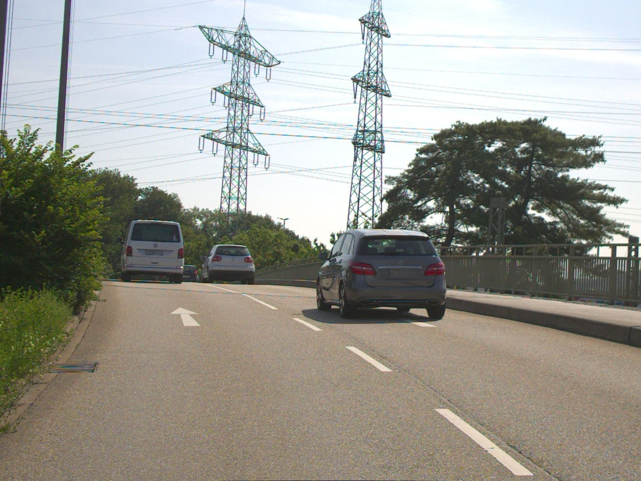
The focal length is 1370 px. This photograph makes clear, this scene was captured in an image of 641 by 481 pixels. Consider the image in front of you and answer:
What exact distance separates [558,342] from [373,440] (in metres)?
8.68

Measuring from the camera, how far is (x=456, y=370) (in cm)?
1467

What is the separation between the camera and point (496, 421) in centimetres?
1090

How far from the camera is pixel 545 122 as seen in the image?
6459 cm

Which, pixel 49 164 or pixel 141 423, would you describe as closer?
pixel 141 423

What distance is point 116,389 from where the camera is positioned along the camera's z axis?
1300 centimetres

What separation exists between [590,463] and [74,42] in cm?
2510

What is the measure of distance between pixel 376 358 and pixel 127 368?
2919 millimetres

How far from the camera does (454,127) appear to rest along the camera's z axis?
6513 cm

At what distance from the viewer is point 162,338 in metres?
18.7

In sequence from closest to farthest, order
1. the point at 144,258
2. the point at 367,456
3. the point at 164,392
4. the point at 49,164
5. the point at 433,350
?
the point at 367,456
the point at 164,392
the point at 433,350
the point at 49,164
the point at 144,258

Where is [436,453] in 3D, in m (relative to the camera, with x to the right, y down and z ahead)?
(0.79, 1.43, 9.32)

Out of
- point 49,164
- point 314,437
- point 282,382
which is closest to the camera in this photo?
point 314,437

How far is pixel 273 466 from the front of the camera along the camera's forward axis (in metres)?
8.85

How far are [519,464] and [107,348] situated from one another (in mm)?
9034

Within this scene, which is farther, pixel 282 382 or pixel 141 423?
pixel 282 382

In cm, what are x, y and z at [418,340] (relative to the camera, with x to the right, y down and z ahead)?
(133, 135, 1863)

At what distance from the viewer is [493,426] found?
10.6 m

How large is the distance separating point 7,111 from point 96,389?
14.8 ft

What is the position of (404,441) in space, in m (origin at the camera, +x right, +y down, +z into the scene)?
(0.60, 1.44, 9.88)

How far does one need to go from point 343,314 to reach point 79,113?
10363 mm

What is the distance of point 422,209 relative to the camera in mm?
64413

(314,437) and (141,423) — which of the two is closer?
(314,437)
